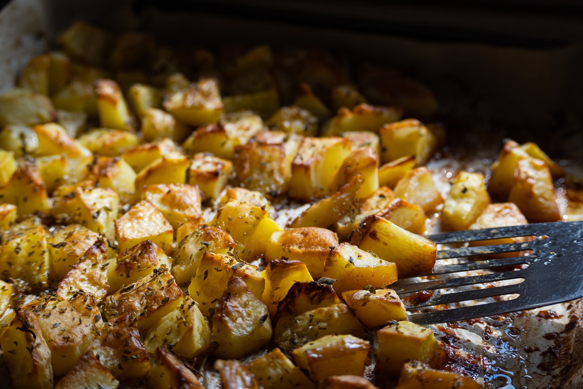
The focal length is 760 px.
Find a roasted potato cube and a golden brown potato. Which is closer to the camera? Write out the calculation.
Roasted potato cube: pixel (316, 326), depth ≈ 29.3 cm
Golden brown potato: pixel (396, 245), depth ≈ 32.4 cm
Comparison: 29.3 < 32.4
Closer to the camera: roasted potato cube
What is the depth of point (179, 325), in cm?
29.3
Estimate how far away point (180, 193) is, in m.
0.364
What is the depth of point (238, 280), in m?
0.299
